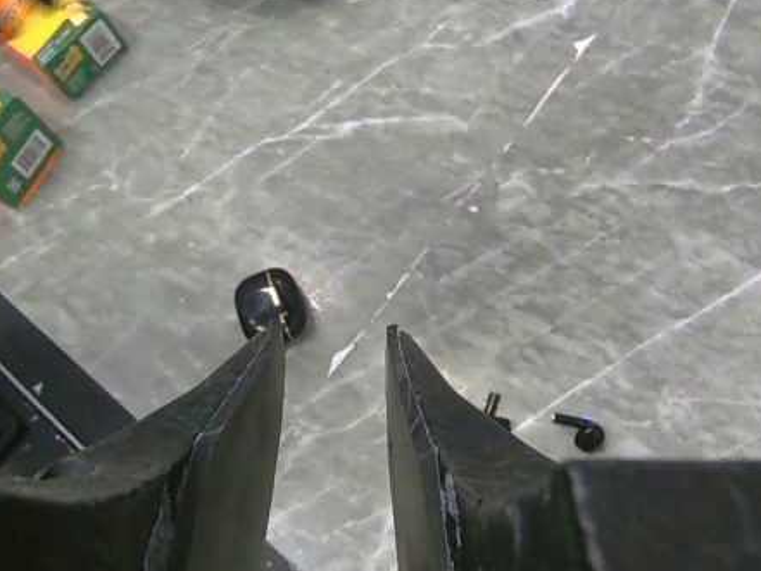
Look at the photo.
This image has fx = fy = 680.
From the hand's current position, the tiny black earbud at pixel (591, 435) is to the right.
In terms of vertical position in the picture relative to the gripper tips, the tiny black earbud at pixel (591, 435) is further down.
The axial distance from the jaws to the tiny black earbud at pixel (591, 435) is 94 mm.
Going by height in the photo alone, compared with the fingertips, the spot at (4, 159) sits higher.
